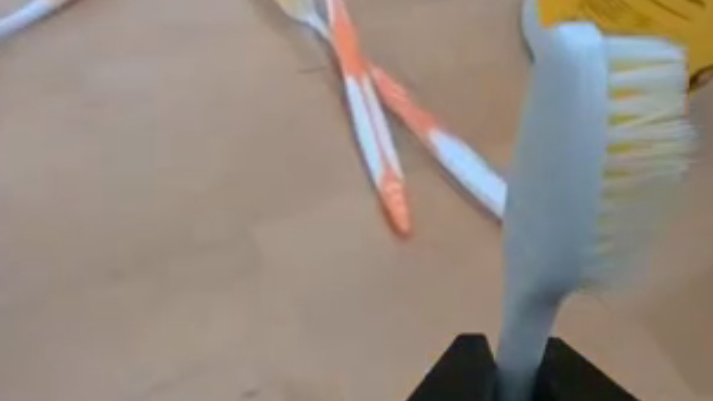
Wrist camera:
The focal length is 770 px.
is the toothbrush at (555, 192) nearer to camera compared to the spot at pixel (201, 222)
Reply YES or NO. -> YES
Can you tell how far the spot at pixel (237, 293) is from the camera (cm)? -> 28.0 cm, roughly.
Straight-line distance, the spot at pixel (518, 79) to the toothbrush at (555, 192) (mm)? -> The distance is about 314 mm.
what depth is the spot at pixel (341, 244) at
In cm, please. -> 30.2 cm.
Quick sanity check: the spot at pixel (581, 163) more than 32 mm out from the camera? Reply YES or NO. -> YES
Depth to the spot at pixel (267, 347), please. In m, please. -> The camera is 0.271 m from the spot at pixel (267, 347).
